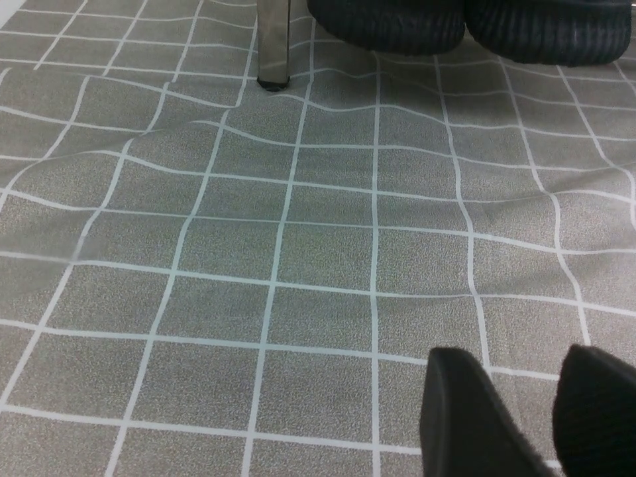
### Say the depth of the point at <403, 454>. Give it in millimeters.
About 203mm from the camera.

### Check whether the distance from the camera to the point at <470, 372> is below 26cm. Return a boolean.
True

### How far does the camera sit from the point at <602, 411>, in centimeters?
I'd estimate 10.4cm.

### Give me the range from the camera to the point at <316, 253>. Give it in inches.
Roughly 10.7in from the viewpoint.

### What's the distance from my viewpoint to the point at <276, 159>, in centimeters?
The point at <276, 159> sits about 32.6cm away.

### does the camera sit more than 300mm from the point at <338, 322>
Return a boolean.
False

